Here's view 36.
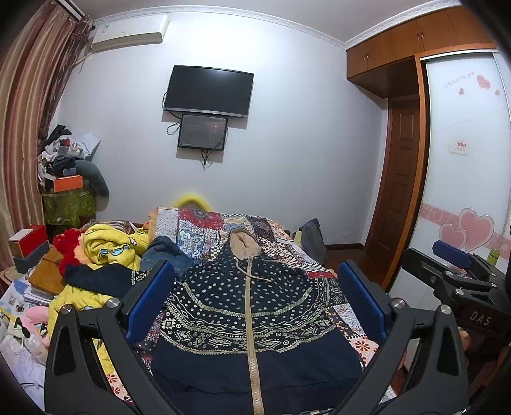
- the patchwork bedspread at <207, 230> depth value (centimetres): 91.5
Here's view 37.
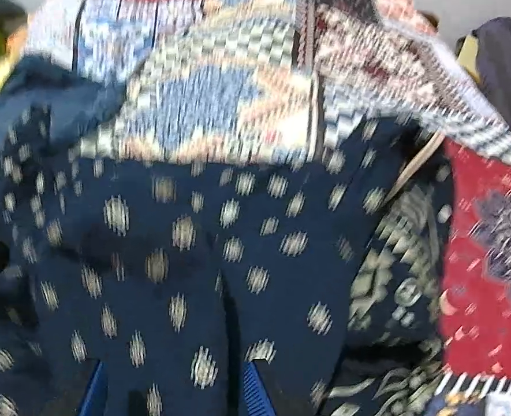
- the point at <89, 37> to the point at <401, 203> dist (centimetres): 51.8
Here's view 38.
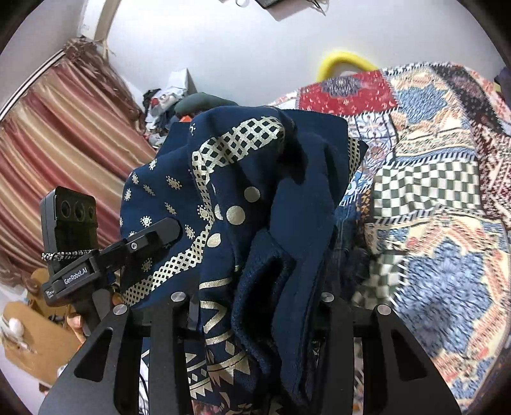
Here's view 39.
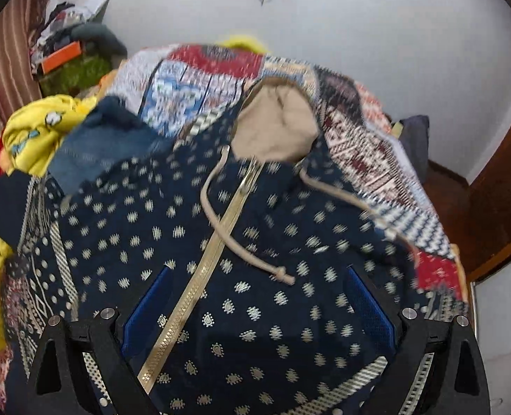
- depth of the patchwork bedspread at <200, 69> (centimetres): 42.7
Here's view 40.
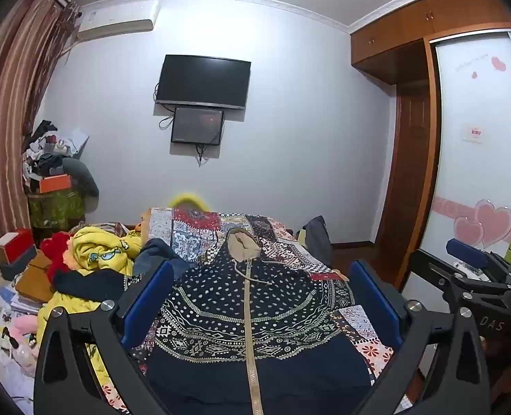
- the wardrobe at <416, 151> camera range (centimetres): 159.5
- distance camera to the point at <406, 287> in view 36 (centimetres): 100.3
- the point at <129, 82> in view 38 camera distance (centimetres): 136.1
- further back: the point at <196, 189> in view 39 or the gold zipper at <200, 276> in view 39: point at <196, 189> in view 39
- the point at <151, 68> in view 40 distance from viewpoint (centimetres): 126.3
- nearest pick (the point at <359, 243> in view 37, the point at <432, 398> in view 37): point at <432, 398> in view 37
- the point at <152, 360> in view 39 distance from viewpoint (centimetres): 11.9
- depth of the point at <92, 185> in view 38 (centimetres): 114.0
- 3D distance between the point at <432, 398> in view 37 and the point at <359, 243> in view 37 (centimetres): 9.0
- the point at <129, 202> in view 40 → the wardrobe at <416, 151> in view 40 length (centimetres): 268.6
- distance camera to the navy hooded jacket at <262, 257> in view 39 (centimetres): 17.5
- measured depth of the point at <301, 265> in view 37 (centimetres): 18.2
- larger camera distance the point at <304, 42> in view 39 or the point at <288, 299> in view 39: point at <304, 42> in view 39
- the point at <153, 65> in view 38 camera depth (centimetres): 114.9
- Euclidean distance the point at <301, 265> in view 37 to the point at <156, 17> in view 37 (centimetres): 51.8
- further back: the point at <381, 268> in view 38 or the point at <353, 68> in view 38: point at <353, 68> in view 38
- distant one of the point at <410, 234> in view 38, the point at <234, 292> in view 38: point at <410, 234> in view 38
